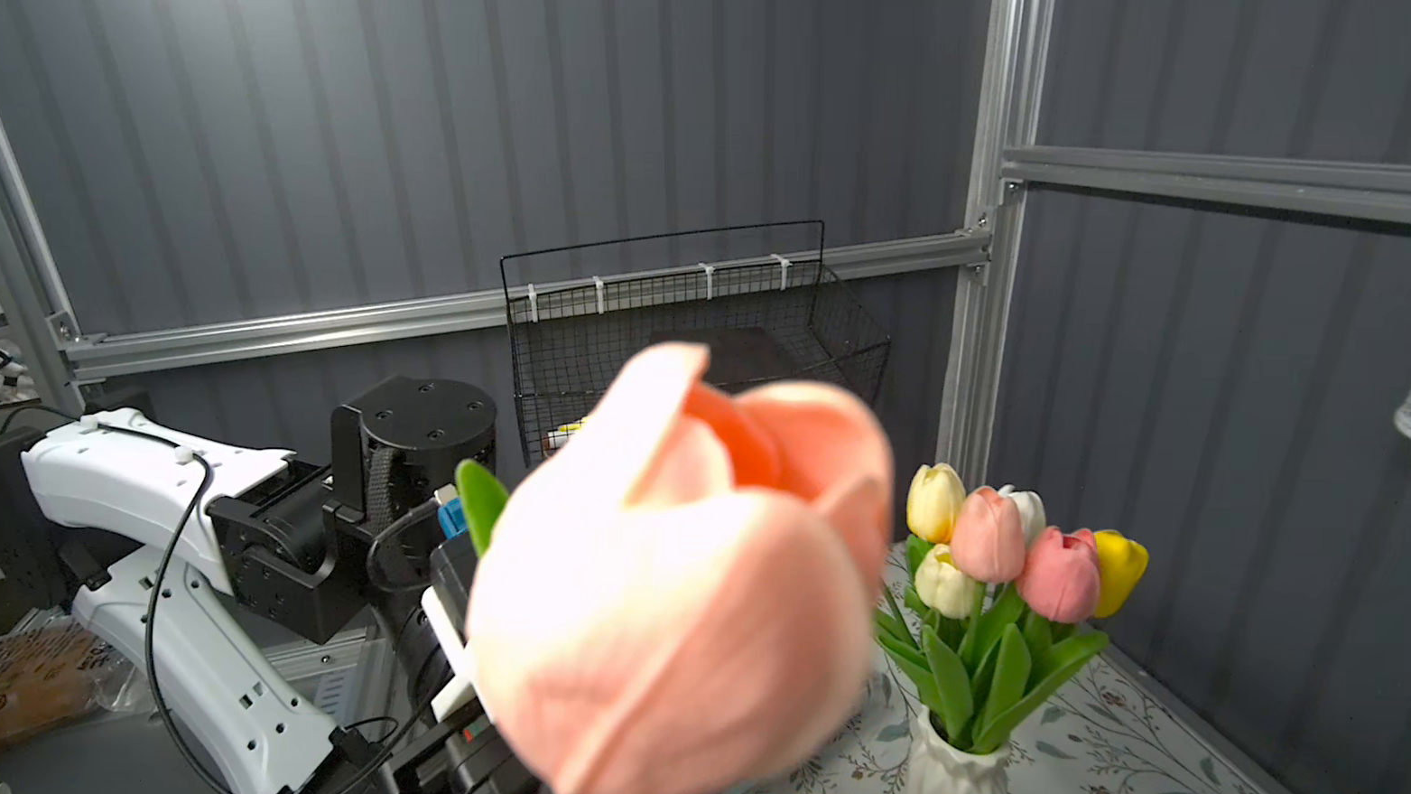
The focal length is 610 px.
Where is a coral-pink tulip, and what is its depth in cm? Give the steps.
Pixel: (987, 546)
Endpoints: (976, 578), (1008, 498)
Apparent size = √((1008 − 976)² + (578 − 498)²) = 86 px
True size ≈ 4.3 cm
Depth = focal length × true size / apparent size = 610 × 4.3 / 86 = 30.5 cm
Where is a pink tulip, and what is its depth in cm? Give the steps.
Pixel: (1059, 584)
Endpoints: (1047, 617), (1082, 530)
Apparent size = √((1082 − 1047)² + (617 − 530)²) = 94 px
True size ≈ 4.6 cm
Depth = focal length × true size / apparent size = 610 × 4.6 / 94 = 29.9 cm
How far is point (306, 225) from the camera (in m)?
0.603
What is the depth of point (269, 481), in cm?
32.1
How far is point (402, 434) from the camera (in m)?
0.243
